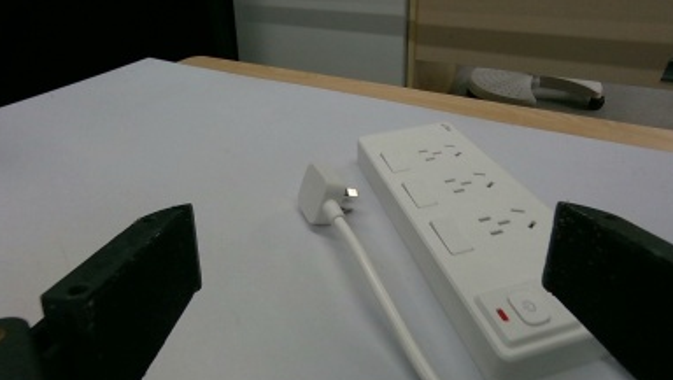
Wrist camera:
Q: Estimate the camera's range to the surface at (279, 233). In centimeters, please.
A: I'd estimate 26.7 centimeters.
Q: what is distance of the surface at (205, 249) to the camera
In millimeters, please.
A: It's roughly 258 millimeters from the lens.
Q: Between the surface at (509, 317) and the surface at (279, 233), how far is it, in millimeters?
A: Approximately 154 millimeters.
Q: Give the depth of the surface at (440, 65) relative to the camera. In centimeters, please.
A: I'd estimate 177.9 centimeters.
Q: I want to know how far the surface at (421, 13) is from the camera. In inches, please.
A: Looks like 55.9 inches.
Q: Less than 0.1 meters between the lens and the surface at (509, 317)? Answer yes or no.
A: no
